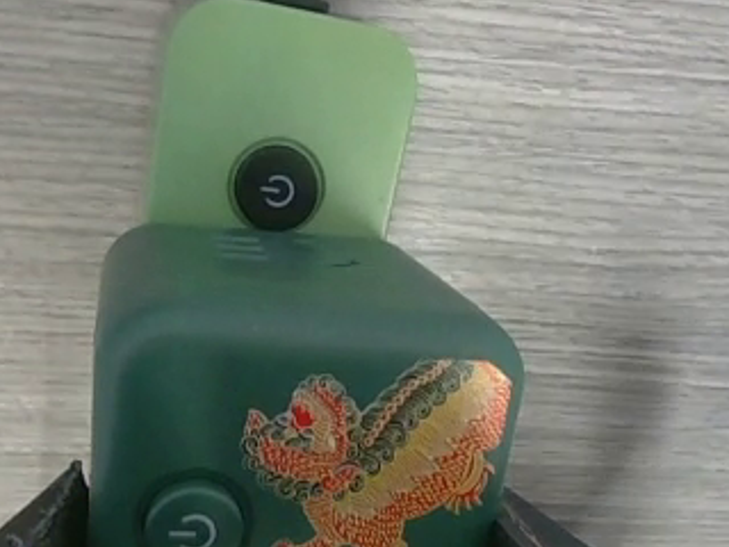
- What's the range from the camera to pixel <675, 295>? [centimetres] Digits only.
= 22.3
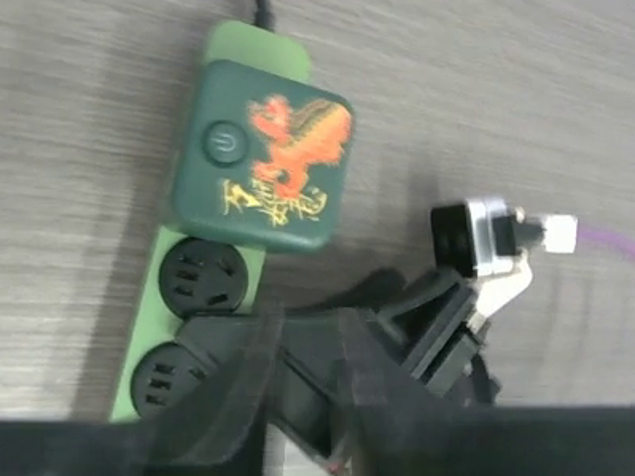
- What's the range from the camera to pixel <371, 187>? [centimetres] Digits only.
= 34.6
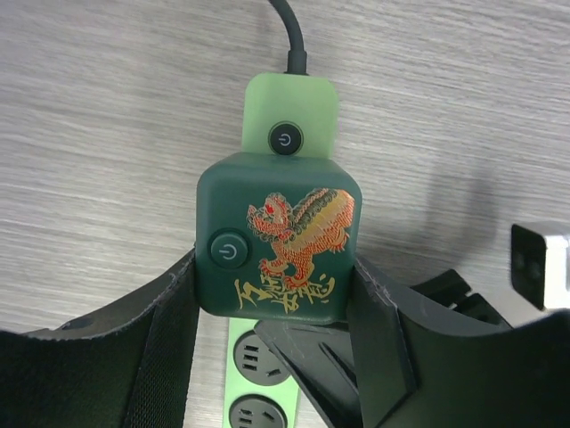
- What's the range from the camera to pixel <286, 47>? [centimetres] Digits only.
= 21.5
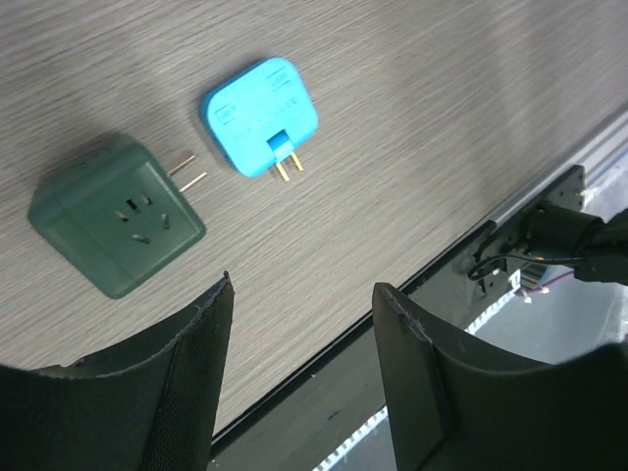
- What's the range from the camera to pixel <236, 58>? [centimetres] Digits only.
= 23.0
